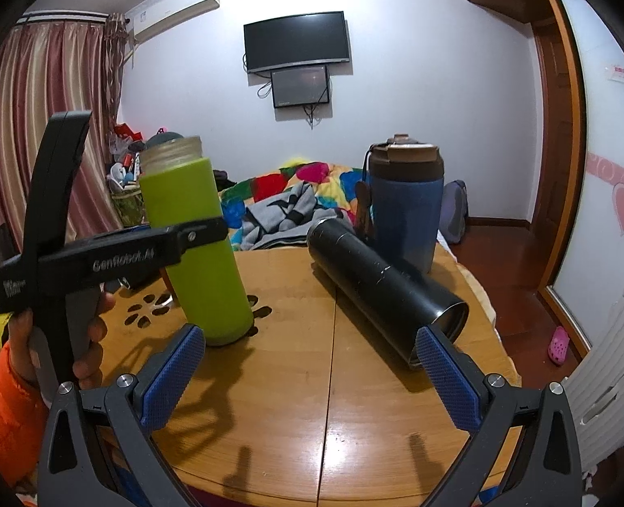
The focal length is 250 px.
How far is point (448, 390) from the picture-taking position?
0.07 meters

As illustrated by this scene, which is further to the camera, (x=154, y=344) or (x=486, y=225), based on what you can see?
(x=486, y=225)

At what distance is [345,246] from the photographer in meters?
0.25

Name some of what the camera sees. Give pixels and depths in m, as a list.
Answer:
- table (355, 393): 0.163 m

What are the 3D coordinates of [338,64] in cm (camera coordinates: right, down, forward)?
(19.0, -135.0, 141.0)

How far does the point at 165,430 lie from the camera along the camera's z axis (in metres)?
0.13

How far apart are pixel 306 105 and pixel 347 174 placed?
1002mm

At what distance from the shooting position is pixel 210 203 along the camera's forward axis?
6.91 inches

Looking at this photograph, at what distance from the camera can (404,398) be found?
0.15 meters

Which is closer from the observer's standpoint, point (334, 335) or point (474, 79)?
point (334, 335)

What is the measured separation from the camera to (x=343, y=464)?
11.5 centimetres

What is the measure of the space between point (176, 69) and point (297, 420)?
7.865 ft

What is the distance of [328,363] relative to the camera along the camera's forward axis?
0.19 m

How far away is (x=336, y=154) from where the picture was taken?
176.9cm

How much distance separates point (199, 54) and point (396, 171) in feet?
7.11

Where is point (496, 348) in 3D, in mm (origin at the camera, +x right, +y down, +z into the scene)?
(171, 87, 172)

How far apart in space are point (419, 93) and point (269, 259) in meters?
1.81

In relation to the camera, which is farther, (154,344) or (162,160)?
(154,344)
